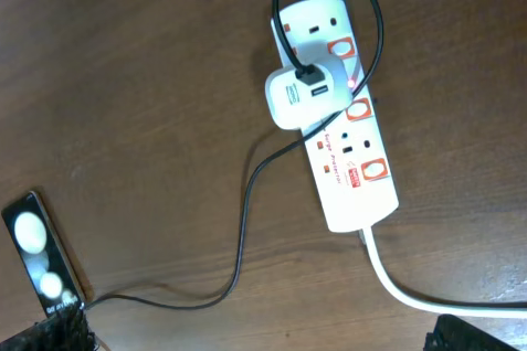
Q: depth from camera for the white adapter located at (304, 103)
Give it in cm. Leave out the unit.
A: 29.0
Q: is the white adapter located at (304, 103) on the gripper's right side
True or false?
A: True.
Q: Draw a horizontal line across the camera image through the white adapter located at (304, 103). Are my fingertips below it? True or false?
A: True.
